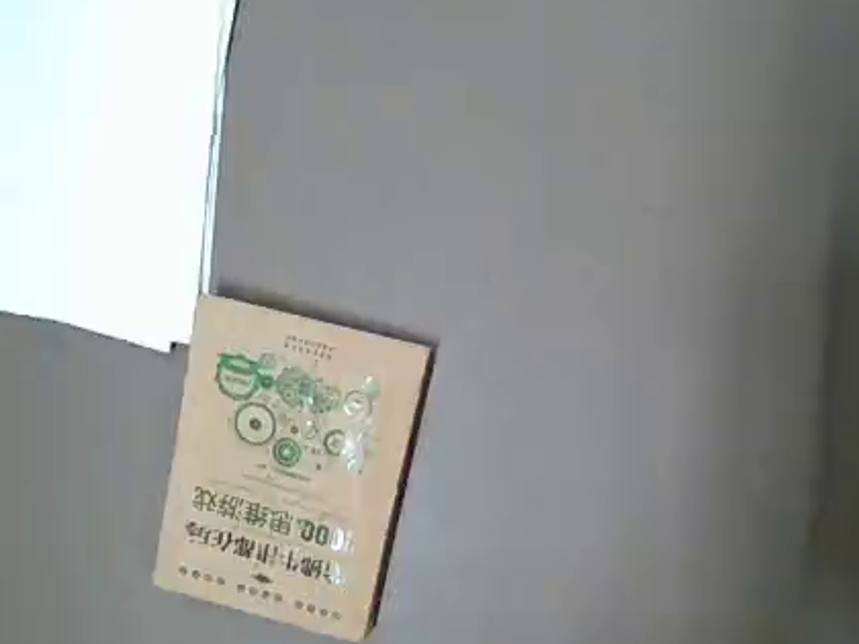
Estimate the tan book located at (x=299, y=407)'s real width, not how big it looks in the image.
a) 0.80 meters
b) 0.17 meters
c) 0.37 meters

b) 0.17 meters

